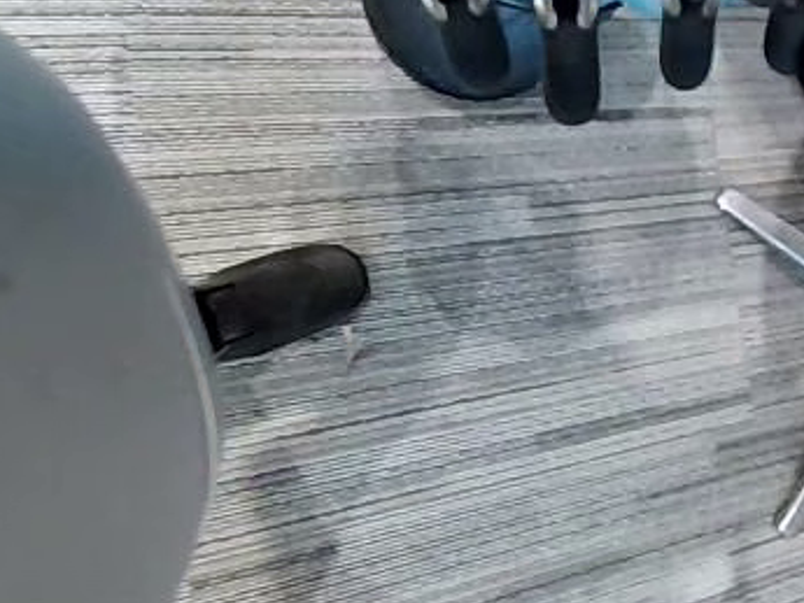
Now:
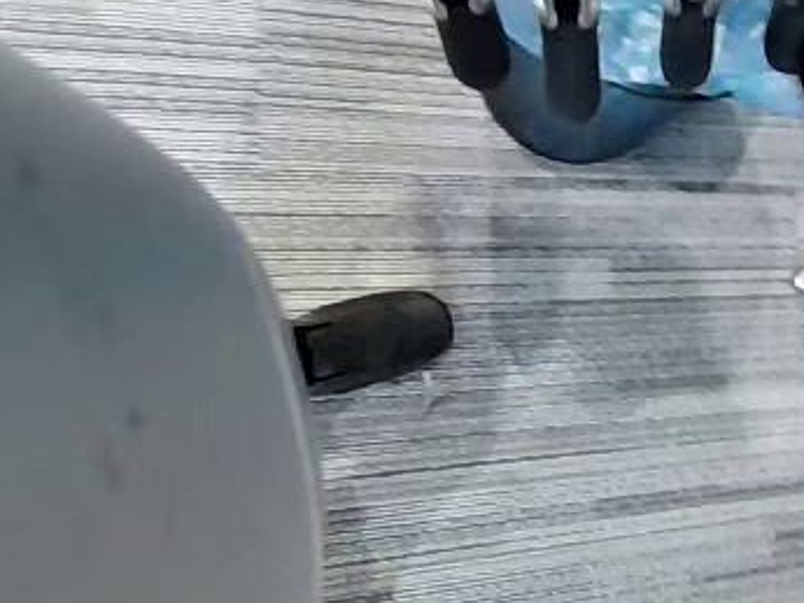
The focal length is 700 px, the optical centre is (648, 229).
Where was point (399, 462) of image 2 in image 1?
[328, 418]
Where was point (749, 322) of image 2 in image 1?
[675, 246]
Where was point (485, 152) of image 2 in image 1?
[384, 94]
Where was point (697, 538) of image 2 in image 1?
[640, 459]
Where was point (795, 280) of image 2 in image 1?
[718, 201]
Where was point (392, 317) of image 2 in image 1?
[302, 273]
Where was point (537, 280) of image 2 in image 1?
[453, 223]
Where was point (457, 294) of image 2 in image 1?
[370, 244]
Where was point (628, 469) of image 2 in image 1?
[565, 400]
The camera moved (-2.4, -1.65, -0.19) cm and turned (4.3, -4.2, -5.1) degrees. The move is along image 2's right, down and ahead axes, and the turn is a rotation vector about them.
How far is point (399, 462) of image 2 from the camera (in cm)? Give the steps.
Match in image 1: (328, 418)
Lens distortion: small
Corrected for the turn = (328, 418) rotated by (-4.3, 4.2, 5.1) degrees = (365, 442)
Parallax in x = 365 - 399 = -34 px
Pixels from centre = 365 - 648 = -283 px
Depth = (focal length * move right - pixels from centre * move ahead) / parallax = (700 * (-2.4) - (-283) * (-0.19)) / (-34) = (-1680 - 53.77) / (-34) = -1733.77 / (-34) = 51.0 cm
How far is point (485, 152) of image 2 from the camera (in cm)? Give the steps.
Match in image 1: (384, 94)
Lens distortion: small
Corrected for the turn = (384, 94) rotated by (-4.3, 4.2, 5.1) degrees = (454, 131)
Parallax in x = 454 - 485 = -31 px
Pixels from centre = 454 - 648 = -194 px
Depth = (focal length * move right - pixels from centre * move ahead) / parallax = (700 * (-2.4) - (-194) * (-0.19)) / (-31) = (-1680 - 36.86) / (-31) = -1716.86 / (-31) = 55.4 cm
